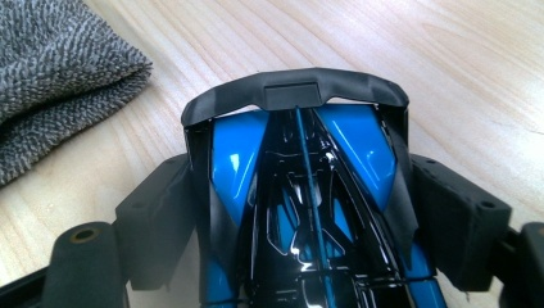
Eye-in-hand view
Prompt: Compute the norm of the vector from the surface at column 492, row 59 to the surface at column 539, row 111.
Response: 32 millimeters

Prompt: Tell me if the surface at column 359, row 268 is farther away than the surface at column 143, row 89.
Response: No

Prompt: What's the camera's distance to the surface at column 492, row 59?
Response: 137 millimeters

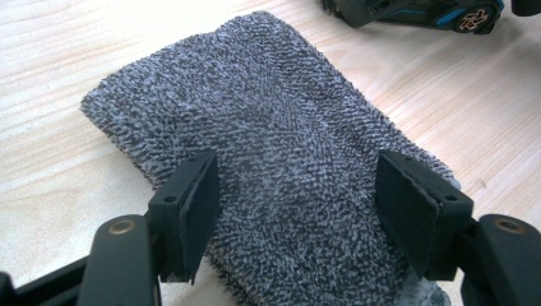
Prompt: Compute the norm of the vector from the surface at column 474, row 167 to the surface at column 406, row 182.
Response: 104 millimeters

Prompt: Tell me if the surface at column 171, row 202 is farther away than the surface at column 456, row 102.
Response: No

Prompt: What's the camera's distance to the surface at column 314, row 263?
Response: 88 millimeters

